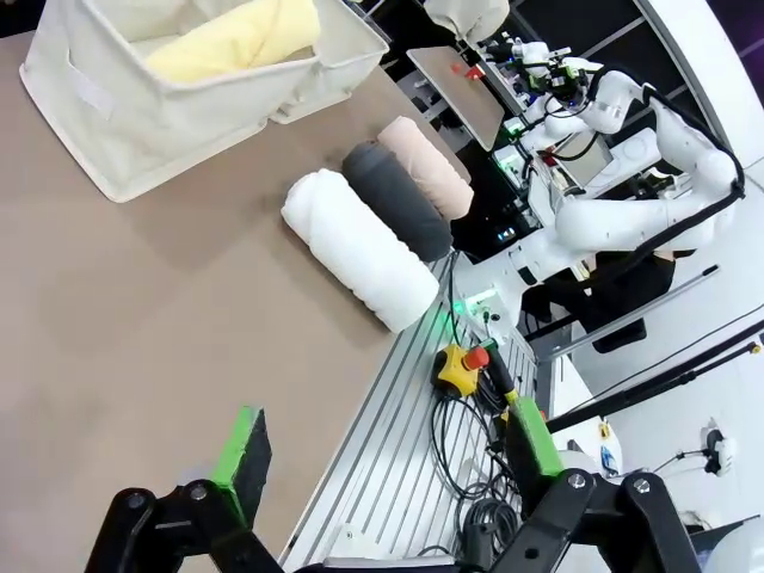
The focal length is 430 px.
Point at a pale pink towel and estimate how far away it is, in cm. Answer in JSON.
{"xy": [424, 165], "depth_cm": 75.4}
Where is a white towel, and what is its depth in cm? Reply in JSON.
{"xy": [359, 247], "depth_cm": 47.8}
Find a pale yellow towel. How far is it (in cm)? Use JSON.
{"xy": [233, 41], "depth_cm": 38.9}
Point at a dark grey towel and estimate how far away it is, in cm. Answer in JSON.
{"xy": [396, 198], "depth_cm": 60.9}
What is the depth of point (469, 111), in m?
1.863
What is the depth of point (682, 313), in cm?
267.8
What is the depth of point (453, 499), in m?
0.694
